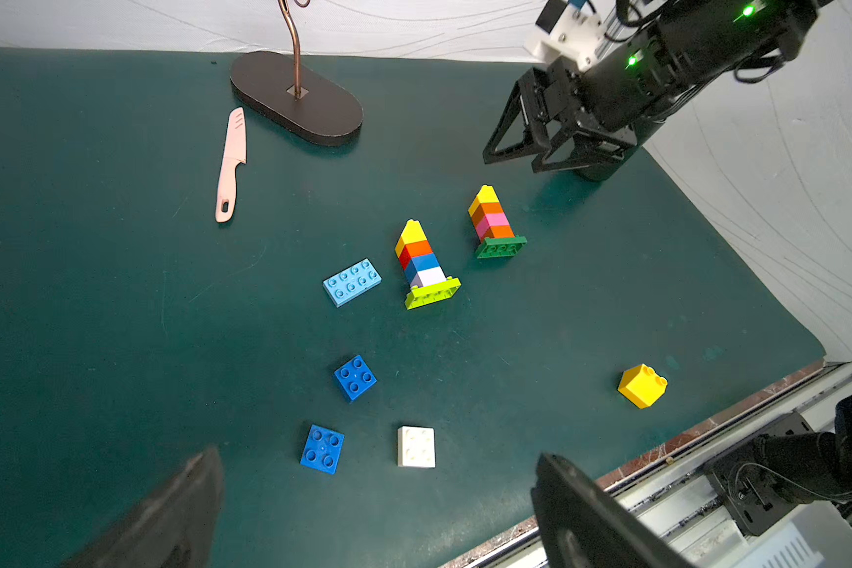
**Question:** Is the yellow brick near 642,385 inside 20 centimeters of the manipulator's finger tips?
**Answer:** no

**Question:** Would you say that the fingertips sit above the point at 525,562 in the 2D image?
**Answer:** yes

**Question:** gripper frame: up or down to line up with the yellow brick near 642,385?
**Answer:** down

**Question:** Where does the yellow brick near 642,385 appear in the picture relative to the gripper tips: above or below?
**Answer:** above

